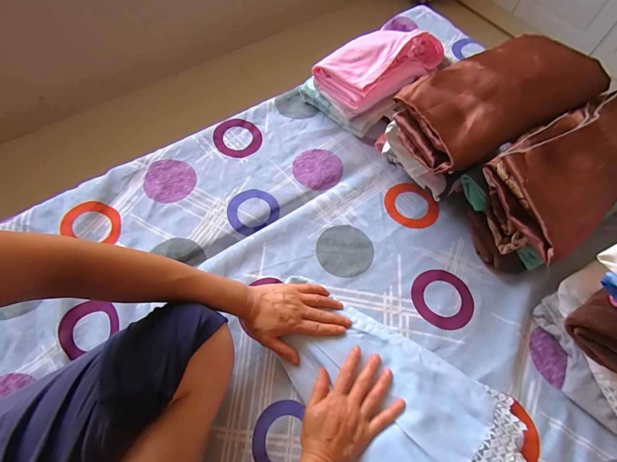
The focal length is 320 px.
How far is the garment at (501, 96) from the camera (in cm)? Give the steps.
Edge pixels: (403, 143), (590, 57)
Real size ≈ 29.9 cm
Size in pixels = √((590 − 403)² + (143 − 57)²) = 206 px
Distance from the camera = focal length × real size ÷ size in pixels = 320 × 29.9 ÷ 206 = 46.4 cm
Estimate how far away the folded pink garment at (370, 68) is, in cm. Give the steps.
Edge pixels: (325, 96), (430, 33)
Real size ≈ 23.4 cm
Size in pixels = √((430 − 325)² + (96 − 33)²) = 122 px
Distance from the camera = focal length × real size ÷ size in pixels = 320 × 23.4 ÷ 122 = 61.4 cm
